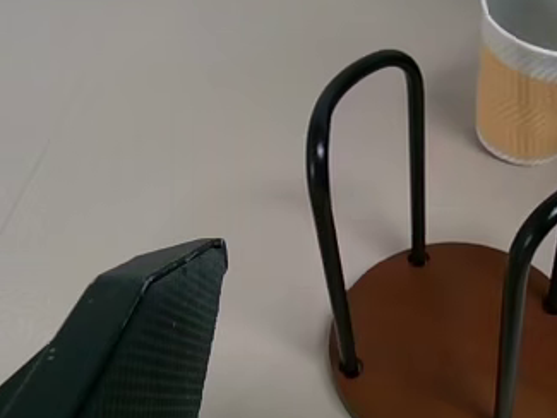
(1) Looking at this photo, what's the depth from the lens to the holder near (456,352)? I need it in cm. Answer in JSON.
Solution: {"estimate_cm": 27.1}
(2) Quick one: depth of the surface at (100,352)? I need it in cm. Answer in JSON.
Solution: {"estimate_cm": 6.9}
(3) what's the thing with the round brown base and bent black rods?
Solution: it looks like a small rack or holder, maybe for cups or napkins.
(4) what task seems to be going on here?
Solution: maybe moving tabletop items, but it's unclear
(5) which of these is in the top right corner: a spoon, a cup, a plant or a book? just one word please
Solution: cup
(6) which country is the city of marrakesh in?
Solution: marrakesh is in morocco.
